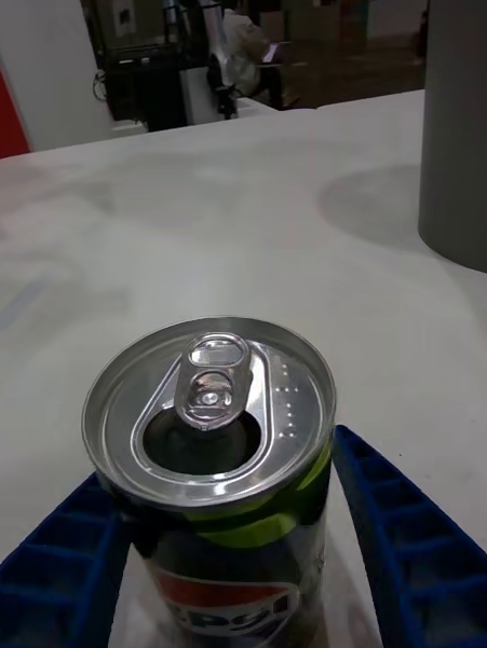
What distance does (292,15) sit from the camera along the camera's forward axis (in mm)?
4471

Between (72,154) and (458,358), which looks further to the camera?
(72,154)

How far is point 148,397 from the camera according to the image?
0.298 ft

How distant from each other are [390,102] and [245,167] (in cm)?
42.3

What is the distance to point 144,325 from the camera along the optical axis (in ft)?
0.93

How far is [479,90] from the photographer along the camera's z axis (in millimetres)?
250

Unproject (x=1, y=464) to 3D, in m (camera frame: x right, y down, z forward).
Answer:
(-0.116, 0.067, 0.200)

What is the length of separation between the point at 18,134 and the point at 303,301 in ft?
5.83

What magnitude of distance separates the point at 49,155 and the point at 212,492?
755 millimetres

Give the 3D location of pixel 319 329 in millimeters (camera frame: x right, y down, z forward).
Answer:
(47, 3, 268)

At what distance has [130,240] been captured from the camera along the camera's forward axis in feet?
1.29

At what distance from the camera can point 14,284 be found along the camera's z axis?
34.4 centimetres

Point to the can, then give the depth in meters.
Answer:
(212,404), 0.087 meters

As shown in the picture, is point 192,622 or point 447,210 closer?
point 192,622

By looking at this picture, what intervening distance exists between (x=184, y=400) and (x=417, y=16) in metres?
5.98

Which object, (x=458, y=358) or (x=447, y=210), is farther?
(x=447, y=210)

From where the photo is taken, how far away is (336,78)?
165.06 inches

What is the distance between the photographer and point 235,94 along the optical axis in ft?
7.30
